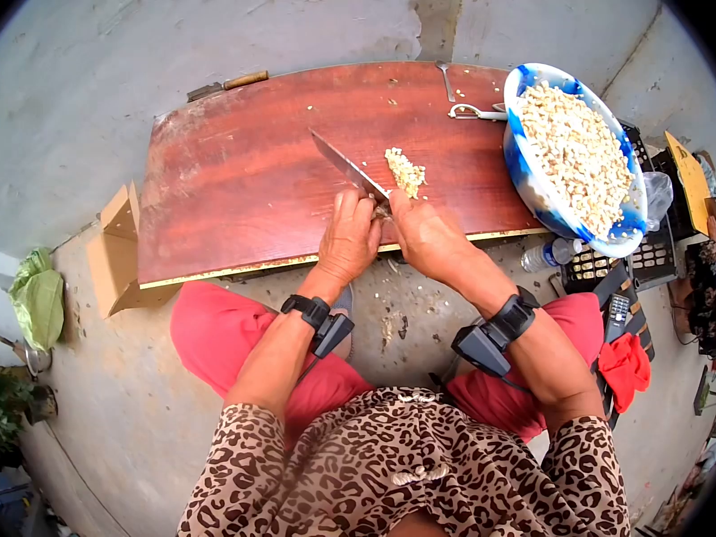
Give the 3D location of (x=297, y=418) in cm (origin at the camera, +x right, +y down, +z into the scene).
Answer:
(-8.3, 21.1, 33.8)

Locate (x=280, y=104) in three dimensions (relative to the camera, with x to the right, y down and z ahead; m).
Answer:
(-0.144, -0.318, 0.446)

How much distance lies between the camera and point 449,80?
17.78 inches

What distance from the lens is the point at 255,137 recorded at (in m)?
0.439

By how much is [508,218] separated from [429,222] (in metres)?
0.238

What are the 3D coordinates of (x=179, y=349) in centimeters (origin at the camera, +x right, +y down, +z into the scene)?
(-22.5, 10.2, 28.4)

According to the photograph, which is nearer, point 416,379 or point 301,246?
point 301,246

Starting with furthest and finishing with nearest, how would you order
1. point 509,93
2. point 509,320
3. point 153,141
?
point 153,141
point 509,93
point 509,320

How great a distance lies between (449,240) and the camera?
27.7 centimetres

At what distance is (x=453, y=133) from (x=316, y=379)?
0.484 meters

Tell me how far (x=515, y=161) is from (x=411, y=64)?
0.304 meters

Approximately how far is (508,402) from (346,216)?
34.4 cm

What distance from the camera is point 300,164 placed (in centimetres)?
43.1

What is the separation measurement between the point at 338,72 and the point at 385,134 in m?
0.187

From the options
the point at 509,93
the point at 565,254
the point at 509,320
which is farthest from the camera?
the point at 565,254

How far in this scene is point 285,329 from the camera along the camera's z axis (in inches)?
12.63

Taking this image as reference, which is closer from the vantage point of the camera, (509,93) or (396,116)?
(509,93)

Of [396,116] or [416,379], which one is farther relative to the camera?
[416,379]

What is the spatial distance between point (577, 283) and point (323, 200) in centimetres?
77.2

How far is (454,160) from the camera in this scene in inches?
17.13

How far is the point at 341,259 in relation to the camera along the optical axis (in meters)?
0.368

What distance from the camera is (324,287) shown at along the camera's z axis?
1.171ft

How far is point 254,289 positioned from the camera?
0.700 m
